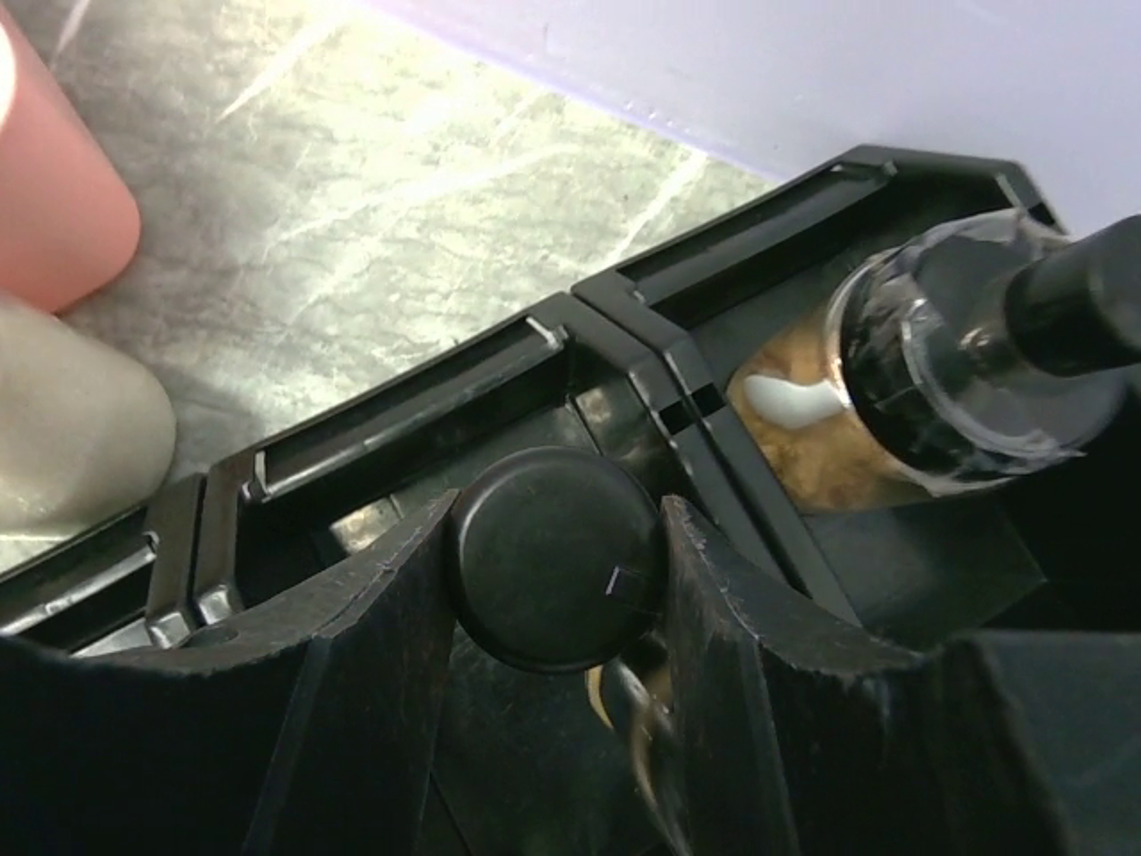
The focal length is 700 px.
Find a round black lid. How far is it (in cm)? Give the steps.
Position in the image: (557, 571)
Edges: (558, 448), (558, 671)
Size in pixels = 671 − 448 = 223 px
Physical size ≈ 4.0 cm
Distance = focal length × physical size ÷ size in pixels = 700 × 4.0 ÷ 223 = 12.6 cm
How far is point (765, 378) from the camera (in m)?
0.213
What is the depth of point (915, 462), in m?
0.160
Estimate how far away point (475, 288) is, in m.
0.254
